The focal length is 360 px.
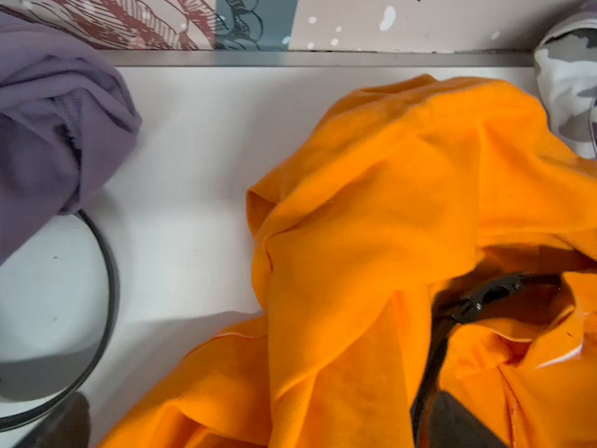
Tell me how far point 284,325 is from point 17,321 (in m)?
0.201

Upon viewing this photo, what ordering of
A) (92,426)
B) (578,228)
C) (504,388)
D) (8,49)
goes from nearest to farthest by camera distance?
(8,49)
(92,426)
(578,228)
(504,388)

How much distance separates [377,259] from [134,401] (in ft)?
0.640

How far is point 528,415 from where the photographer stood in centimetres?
32.7

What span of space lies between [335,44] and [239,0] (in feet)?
0.433

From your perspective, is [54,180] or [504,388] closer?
[54,180]

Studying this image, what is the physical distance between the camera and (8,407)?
23.1cm

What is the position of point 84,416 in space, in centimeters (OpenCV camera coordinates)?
(-5.6, 4.7, 9.0)

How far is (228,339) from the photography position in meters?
0.269

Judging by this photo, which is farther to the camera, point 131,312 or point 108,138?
point 131,312

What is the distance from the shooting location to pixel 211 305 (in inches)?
11.37

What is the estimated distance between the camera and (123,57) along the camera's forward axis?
35.6 centimetres

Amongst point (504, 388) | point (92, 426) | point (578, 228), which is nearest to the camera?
point (92, 426)

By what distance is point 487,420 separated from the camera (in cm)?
32.6

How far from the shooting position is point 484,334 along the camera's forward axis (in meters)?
0.300

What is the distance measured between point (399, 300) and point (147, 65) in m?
0.322

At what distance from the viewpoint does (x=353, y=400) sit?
0.204m

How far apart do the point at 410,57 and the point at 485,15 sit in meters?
0.096

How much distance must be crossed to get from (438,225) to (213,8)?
0.297m

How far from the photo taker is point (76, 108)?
0.216 m

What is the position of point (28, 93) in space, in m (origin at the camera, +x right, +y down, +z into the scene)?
(-0.168, -0.076, 0.202)

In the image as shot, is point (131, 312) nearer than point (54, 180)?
No

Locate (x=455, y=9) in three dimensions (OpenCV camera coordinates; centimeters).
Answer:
(18.2, -23.8, 43.9)
